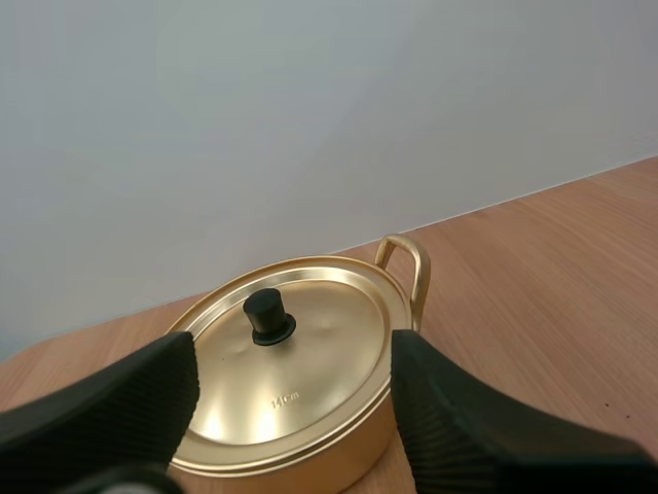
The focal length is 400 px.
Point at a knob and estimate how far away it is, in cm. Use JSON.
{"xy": [268, 317], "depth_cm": 22.8}
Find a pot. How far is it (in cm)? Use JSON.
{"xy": [345, 467], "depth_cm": 20.2}
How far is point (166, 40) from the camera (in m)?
0.329
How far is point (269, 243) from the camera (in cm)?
43.5
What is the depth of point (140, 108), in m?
0.352
